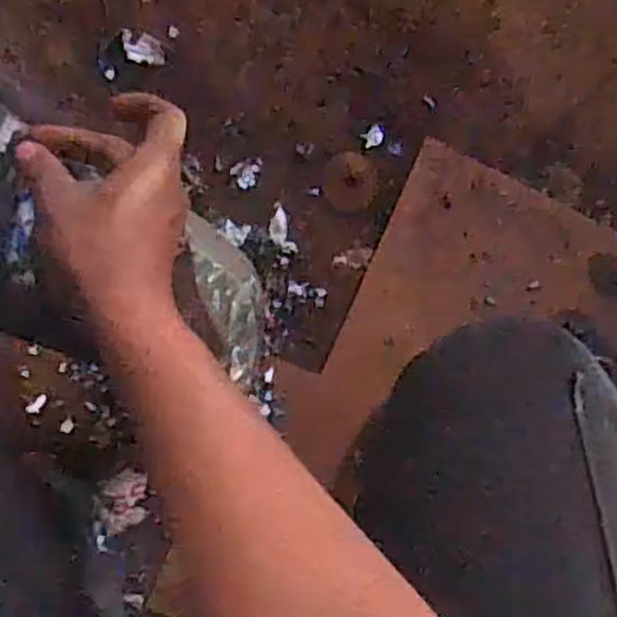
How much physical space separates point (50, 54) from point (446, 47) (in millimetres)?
441

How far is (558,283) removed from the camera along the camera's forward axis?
0.929 meters

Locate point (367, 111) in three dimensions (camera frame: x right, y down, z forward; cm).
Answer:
(6.7, -22.4, 89.3)

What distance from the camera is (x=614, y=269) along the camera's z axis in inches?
37.10

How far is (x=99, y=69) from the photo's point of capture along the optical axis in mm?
839

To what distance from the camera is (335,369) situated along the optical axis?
894 millimetres

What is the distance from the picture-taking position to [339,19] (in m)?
0.891

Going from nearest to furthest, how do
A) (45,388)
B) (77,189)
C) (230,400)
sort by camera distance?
(230,400)
(77,189)
(45,388)

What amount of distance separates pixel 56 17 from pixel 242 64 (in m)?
0.202

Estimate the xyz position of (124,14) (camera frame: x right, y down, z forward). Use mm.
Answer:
(-197, -315, 842)

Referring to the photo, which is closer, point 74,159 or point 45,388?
point 74,159

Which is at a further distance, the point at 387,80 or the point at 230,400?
the point at 387,80

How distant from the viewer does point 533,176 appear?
0.912 m

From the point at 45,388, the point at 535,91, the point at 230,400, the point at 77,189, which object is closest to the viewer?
the point at 230,400

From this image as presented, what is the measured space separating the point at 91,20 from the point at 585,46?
576 millimetres

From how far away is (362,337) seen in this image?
35.85 inches

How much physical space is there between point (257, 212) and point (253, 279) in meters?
0.122

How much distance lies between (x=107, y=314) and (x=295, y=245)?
0.484 m

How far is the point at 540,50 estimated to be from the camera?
36.51 inches

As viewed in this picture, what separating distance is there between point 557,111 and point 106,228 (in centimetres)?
67.0

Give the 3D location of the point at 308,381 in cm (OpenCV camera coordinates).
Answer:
(0.0, 8.3, 88.8)

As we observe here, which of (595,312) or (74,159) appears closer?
(74,159)

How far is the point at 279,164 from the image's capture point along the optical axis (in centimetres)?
87.8
